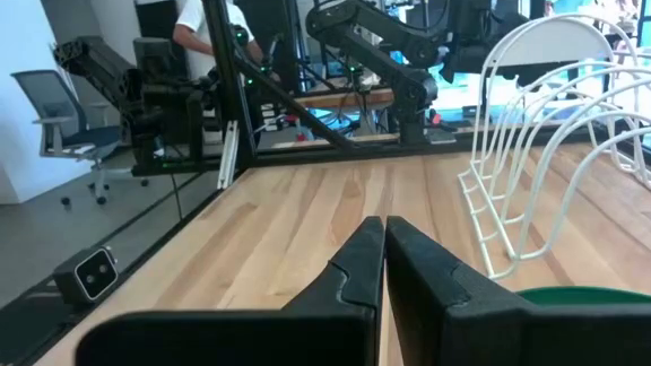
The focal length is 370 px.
**How far should the fingers shift up or down, in the wrist frame, to be in line with the green plate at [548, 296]?**
Around 14.8 centimetres down, I think.

**Must the jaws be moved left so they line up with the green plate?**
No

**Along the approach axis only, how far from the fingertips to the green plate?**
It's 15.1 centimetres.

